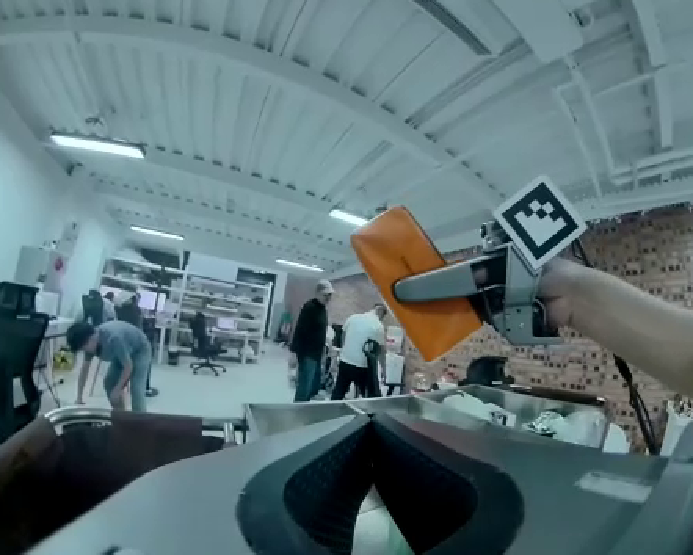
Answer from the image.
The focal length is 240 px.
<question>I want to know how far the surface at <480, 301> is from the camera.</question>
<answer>~8.3 in</answer>
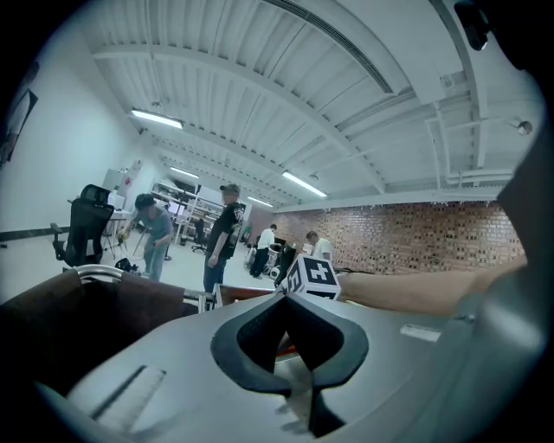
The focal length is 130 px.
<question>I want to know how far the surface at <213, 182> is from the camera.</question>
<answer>~167.3 in</answer>
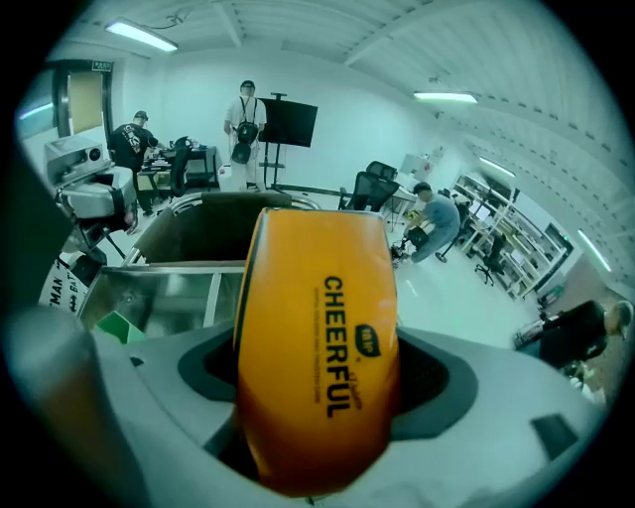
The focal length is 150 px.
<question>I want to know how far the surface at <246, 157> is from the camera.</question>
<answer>~64.8 in</answer>
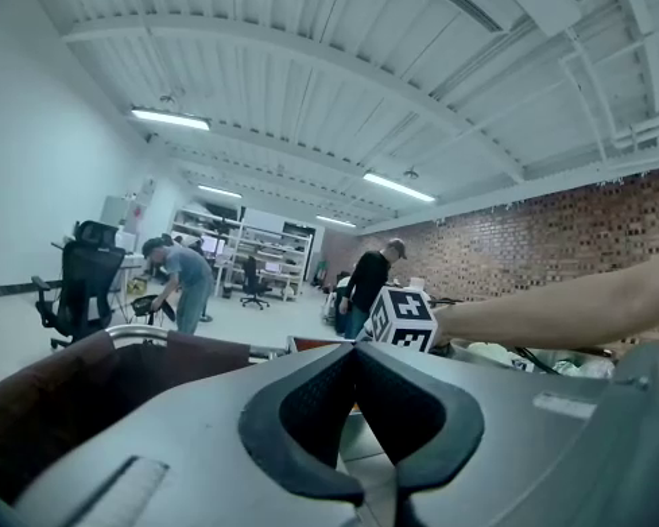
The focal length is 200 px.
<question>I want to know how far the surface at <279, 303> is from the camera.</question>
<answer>~186.3 in</answer>
